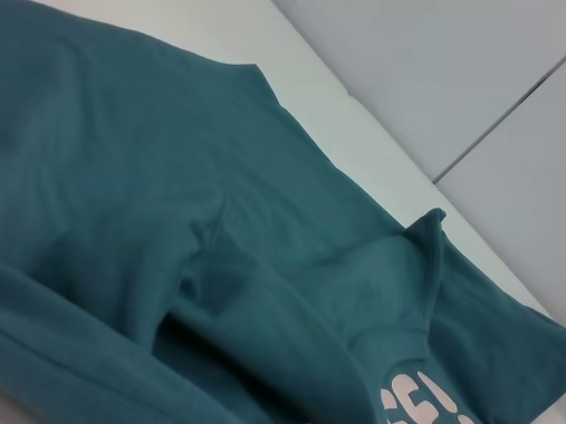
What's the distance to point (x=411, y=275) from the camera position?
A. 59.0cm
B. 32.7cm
A
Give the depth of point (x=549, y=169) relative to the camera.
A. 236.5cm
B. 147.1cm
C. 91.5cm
C
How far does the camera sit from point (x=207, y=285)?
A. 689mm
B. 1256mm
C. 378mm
C
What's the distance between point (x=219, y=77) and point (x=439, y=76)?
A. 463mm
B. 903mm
A
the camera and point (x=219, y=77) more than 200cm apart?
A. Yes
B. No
B
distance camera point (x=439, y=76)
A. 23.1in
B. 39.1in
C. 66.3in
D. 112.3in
B
